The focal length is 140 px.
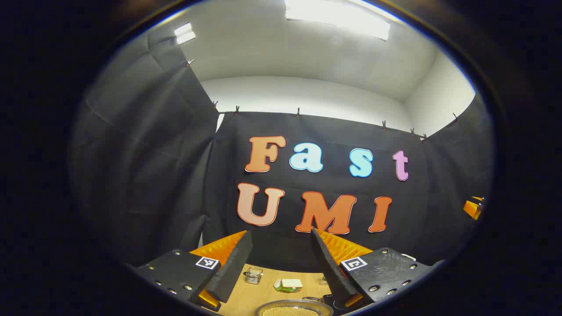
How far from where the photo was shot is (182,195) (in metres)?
0.620

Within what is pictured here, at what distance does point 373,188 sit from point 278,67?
231.4 centimetres

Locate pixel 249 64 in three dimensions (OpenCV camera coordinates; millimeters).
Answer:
(-518, -1803, 1777)

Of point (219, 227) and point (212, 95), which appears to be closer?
point (219, 227)

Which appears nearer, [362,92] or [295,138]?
[295,138]

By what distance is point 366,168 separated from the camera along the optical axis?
74.7cm

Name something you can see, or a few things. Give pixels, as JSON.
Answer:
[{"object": "pot", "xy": [293, 308]}, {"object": "wooden table", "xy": [263, 293]}]

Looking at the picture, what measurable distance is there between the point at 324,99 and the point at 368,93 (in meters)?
0.944

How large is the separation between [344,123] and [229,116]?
0.907 meters

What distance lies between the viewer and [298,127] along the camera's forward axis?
3.151ft

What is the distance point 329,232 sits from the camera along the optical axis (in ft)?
2.185

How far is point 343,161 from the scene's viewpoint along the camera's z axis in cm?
82.6

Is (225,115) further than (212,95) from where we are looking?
No

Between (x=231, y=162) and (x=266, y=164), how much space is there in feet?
0.827

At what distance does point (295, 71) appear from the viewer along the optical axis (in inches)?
74.55

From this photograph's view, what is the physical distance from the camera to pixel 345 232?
2.090 ft

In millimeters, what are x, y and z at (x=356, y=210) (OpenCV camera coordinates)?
(429, 323, 669)

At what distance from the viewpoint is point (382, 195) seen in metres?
0.637
